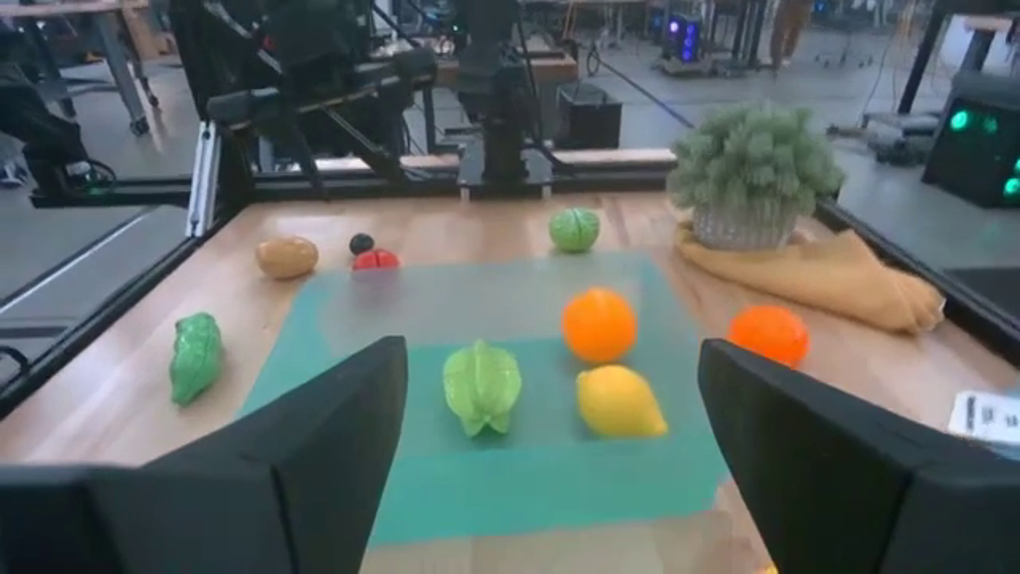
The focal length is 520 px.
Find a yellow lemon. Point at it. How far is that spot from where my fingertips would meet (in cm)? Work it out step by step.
Where the fingertips would meet: pixel (558, 372), depth ≈ 10.9 cm
Yellow lemon: pixel (617, 405), depth ≈ 30.1 cm
Ahead = object depth - fingertip depth = 30.1 - 10.9 = 19.2 cm
Right of the fingertips ≈ 5.3 cm
Down from the fingertips ≈ 5.2 cm
Total distance = √(ahead² + right² + down²) = √(19.2² + 5.3² + 5.2²) = 20.6 cm
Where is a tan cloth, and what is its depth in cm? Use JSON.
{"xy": [826, 273], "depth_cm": 44.1}
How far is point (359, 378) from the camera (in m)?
0.08
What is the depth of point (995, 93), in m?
2.56
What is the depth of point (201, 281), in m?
0.51
